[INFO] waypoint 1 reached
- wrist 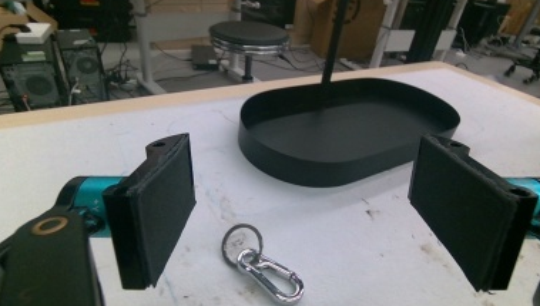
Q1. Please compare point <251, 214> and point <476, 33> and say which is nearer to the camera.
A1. point <251, 214>

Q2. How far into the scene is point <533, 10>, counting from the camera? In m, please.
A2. 3.56 m

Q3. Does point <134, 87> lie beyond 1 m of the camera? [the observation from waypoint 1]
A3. yes

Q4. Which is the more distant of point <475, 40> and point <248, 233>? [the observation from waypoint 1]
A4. point <475, 40>

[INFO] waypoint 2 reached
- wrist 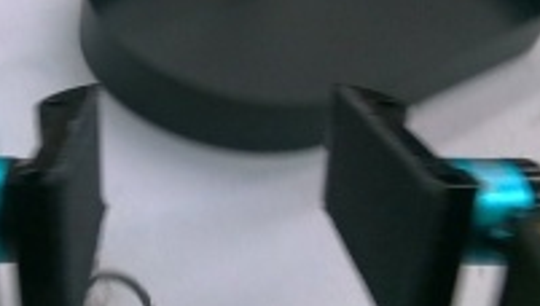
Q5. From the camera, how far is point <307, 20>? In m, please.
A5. 0.32 m

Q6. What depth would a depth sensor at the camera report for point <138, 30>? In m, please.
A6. 0.28 m

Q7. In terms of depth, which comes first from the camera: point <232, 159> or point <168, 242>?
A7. point <168, 242>

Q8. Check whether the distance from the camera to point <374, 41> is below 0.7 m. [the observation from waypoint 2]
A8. yes

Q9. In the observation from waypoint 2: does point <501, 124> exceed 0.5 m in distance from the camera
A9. no

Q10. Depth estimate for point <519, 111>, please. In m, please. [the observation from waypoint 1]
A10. 0.50 m

